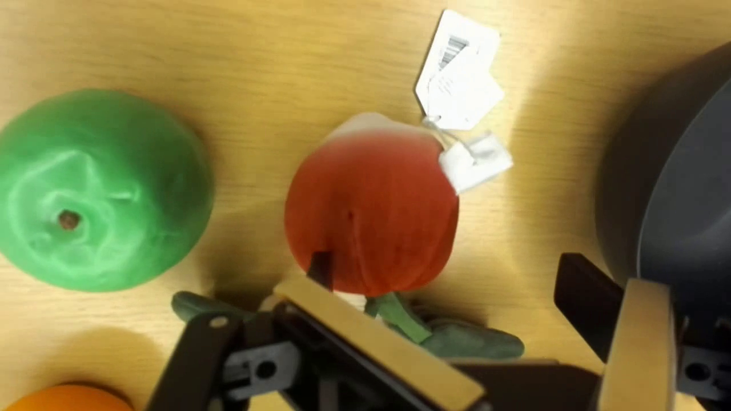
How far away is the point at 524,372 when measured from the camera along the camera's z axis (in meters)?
0.09

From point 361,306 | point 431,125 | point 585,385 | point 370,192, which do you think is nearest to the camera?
point 585,385

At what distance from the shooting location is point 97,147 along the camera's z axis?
0.14 metres

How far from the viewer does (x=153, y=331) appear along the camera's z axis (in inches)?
9.24

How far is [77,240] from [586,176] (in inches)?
9.78

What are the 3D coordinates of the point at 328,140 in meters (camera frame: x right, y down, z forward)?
(-0.017, -0.030, 0.185)

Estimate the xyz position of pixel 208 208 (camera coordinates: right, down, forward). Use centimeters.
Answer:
(-6.7, 0.0, 17.8)

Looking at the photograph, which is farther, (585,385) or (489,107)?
(489,107)

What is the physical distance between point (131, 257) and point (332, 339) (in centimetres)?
9.5

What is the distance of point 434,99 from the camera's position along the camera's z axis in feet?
0.69

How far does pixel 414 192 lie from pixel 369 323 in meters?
0.07

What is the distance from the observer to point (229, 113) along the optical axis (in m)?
0.20

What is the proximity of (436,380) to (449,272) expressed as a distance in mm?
179

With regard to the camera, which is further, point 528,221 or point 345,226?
point 528,221

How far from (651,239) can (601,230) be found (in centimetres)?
6.7

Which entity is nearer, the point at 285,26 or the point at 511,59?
the point at 285,26

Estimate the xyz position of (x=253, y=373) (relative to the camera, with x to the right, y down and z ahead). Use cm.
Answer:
(-3.0, 4.3, 11.0)

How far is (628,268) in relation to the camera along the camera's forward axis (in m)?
0.20

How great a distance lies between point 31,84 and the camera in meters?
0.18

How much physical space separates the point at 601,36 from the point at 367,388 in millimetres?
218

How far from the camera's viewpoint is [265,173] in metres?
0.21

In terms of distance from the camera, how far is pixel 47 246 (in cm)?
13.9

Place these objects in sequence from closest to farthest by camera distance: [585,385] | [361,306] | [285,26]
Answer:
[585,385] < [285,26] < [361,306]
